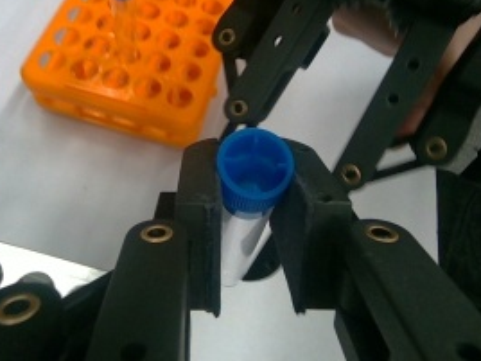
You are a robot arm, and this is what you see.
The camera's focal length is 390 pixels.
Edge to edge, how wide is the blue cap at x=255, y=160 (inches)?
0.6 inches
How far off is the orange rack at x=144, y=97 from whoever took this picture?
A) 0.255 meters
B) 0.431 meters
A
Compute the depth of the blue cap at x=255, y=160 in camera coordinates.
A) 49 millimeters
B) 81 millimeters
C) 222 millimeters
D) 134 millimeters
B
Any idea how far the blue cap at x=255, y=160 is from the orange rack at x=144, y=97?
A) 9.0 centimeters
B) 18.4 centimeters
B
